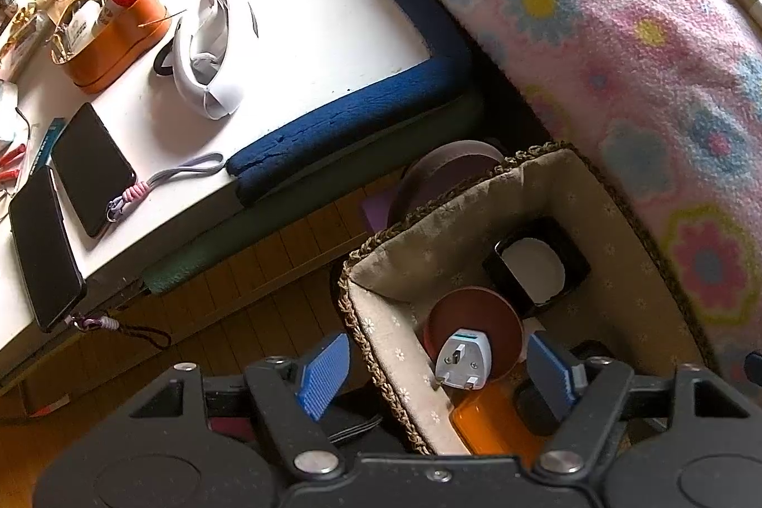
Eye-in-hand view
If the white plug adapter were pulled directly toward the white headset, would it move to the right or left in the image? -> left
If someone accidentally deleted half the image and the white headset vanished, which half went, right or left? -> left
